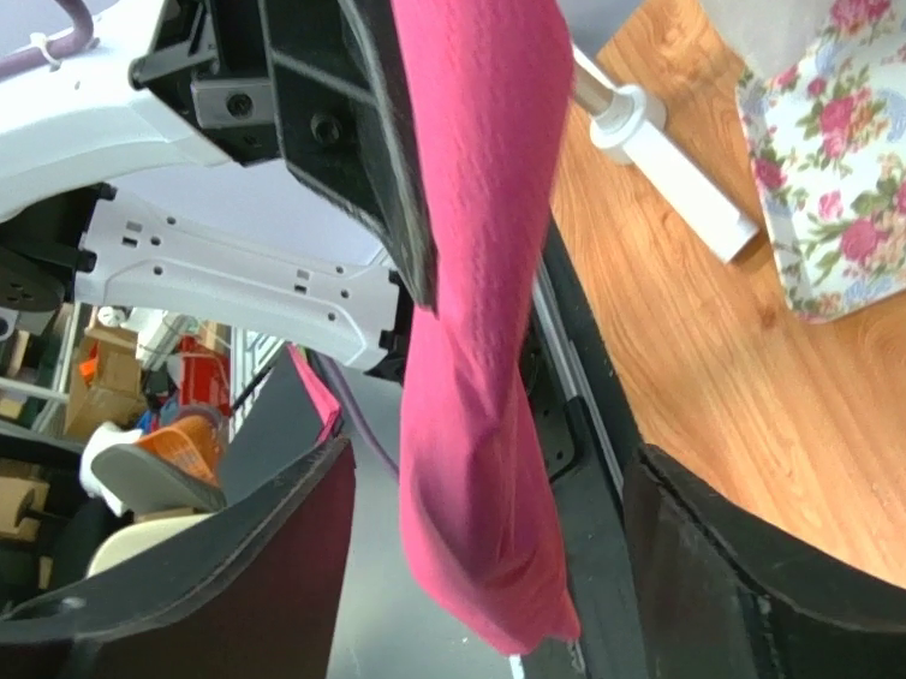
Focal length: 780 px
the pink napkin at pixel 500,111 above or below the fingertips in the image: above
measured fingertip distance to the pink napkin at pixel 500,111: 6.9 cm
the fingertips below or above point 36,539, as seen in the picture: above
